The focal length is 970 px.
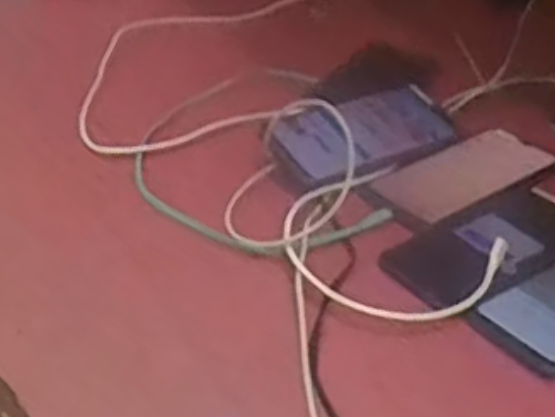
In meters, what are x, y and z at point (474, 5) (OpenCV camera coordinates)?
(0.232, -0.240, 1.167)

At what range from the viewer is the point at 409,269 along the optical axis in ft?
2.27

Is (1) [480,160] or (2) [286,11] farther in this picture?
(2) [286,11]

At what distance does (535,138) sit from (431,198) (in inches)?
4.90

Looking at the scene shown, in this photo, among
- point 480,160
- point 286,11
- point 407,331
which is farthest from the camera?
point 286,11

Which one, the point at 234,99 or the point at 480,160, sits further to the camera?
the point at 234,99

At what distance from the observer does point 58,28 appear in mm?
1036

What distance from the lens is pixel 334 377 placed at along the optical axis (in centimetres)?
60.5

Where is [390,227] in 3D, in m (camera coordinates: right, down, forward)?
(0.084, 0.014, 0.731)

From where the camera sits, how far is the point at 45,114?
89.1 cm

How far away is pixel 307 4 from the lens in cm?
106.4

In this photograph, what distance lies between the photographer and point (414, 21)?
114.4cm

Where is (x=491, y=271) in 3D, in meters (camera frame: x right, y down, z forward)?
(0.146, 0.043, 0.679)

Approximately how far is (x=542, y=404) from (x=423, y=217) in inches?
7.64

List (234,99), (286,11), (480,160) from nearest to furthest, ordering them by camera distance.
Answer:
(480,160) < (234,99) < (286,11)

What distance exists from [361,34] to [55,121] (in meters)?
0.40

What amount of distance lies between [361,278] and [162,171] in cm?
20.1

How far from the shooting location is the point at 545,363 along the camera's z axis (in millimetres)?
618

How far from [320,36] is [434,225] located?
1.337 feet

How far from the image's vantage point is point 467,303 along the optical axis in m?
0.66

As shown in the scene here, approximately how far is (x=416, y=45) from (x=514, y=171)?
1.335 feet

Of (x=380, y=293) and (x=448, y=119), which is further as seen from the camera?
(x=448, y=119)

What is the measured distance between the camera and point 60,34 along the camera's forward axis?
101.6cm
